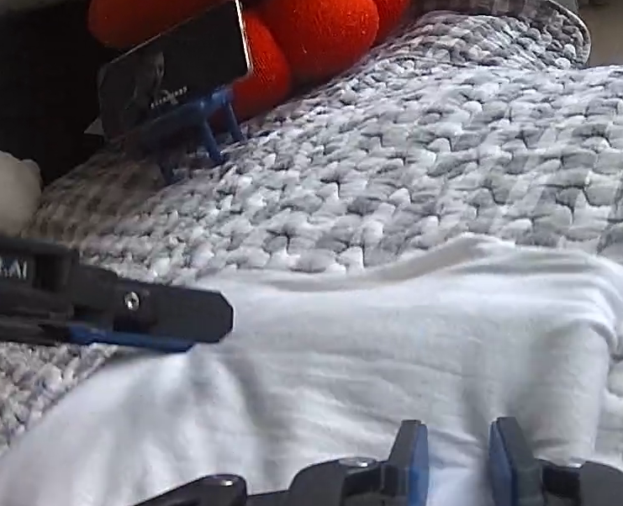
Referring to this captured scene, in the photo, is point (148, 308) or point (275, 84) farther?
point (275, 84)

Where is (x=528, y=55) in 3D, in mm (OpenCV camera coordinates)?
(219, -210, 604)

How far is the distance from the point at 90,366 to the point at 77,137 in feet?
1.854

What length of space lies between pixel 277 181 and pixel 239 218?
42 mm

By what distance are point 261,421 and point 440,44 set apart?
484 millimetres

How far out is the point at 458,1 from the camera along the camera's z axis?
687 millimetres

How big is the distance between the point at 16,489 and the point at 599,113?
329 millimetres

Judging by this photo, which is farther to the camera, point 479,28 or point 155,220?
point 479,28

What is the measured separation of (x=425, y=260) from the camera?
22.9 centimetres

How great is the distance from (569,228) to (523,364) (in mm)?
101

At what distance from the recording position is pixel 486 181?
299 mm

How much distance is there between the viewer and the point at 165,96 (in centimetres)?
53.2

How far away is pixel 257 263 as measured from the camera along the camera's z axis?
1.034 ft

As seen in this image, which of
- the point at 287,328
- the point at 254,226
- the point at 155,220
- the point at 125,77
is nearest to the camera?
the point at 287,328

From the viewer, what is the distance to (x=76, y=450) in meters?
0.205

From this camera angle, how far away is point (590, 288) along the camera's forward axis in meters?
0.177

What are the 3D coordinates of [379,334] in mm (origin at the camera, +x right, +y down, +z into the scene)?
(22, 26, 199)

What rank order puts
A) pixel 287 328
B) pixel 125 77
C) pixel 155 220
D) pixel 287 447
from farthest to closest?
pixel 125 77, pixel 155 220, pixel 287 328, pixel 287 447

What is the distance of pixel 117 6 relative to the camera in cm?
60.4

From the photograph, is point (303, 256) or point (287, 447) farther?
point (303, 256)

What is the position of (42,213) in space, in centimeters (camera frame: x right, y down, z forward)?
(-29.7, -4.5, 63.8)

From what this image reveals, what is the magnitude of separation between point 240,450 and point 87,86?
0.736 meters

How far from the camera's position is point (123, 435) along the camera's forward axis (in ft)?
0.693
